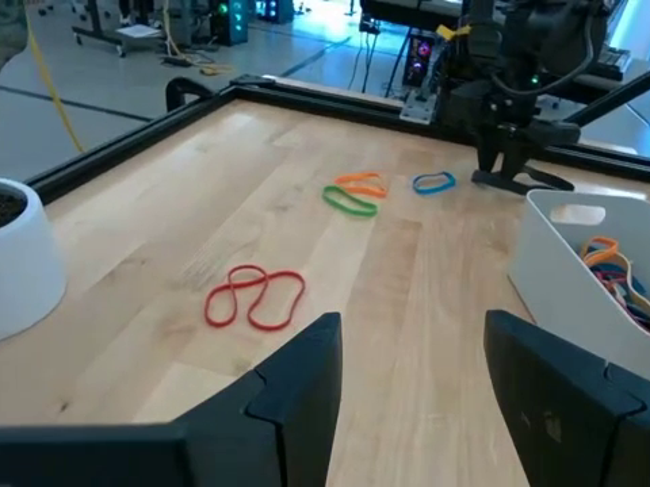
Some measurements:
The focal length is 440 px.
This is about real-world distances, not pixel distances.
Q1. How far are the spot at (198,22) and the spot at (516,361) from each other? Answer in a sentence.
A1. I get 4423 mm.

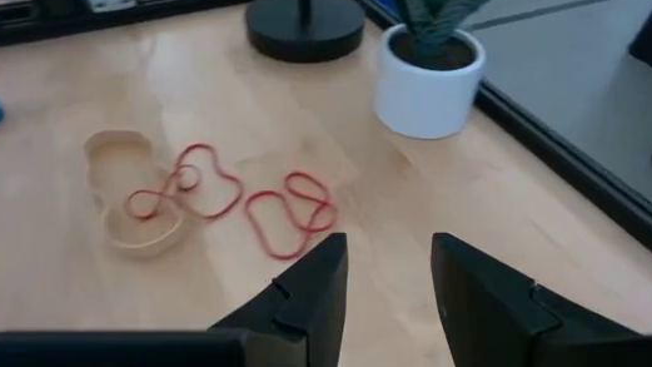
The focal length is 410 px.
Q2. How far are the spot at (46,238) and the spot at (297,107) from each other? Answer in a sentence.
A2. I get 241 mm.

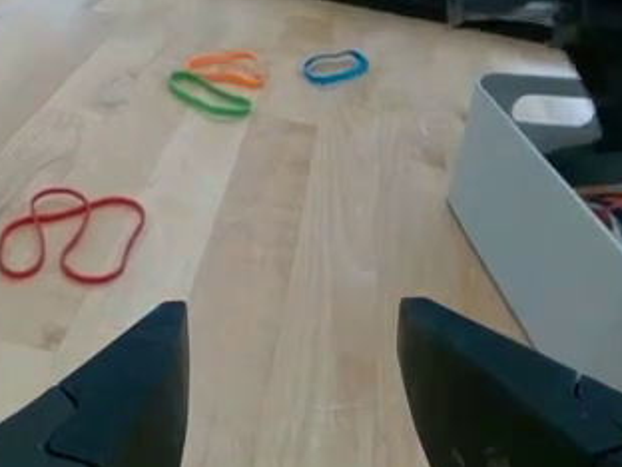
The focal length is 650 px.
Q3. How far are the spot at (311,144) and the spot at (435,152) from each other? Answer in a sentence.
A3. I get 92 mm.

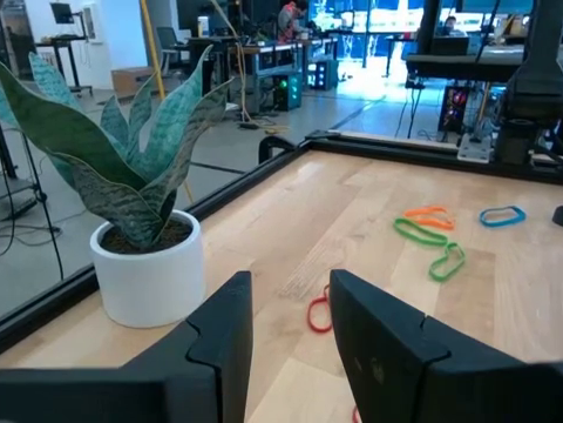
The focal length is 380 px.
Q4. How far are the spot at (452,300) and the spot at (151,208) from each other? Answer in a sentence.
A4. I get 287 mm.

